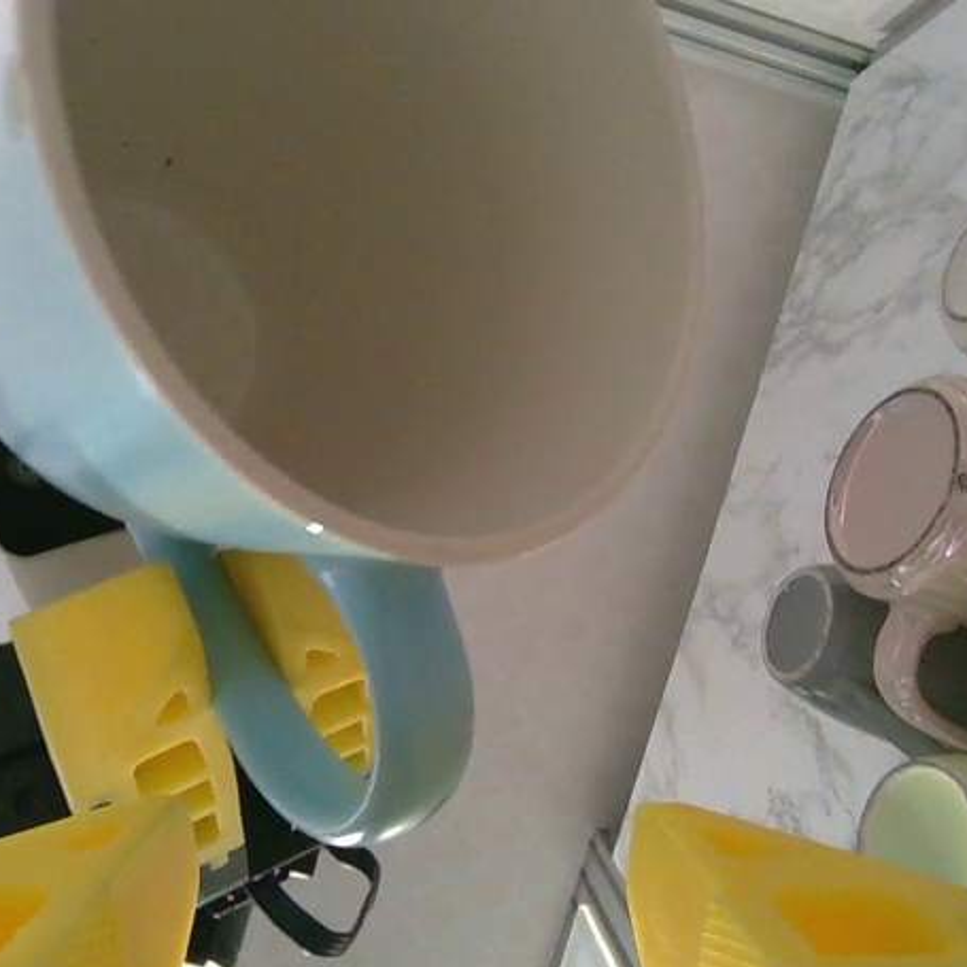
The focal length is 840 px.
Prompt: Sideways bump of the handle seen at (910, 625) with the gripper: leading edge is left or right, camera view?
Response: right

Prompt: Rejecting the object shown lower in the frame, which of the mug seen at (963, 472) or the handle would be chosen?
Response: the mug

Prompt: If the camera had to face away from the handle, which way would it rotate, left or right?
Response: left

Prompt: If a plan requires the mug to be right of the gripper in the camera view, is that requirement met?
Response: yes

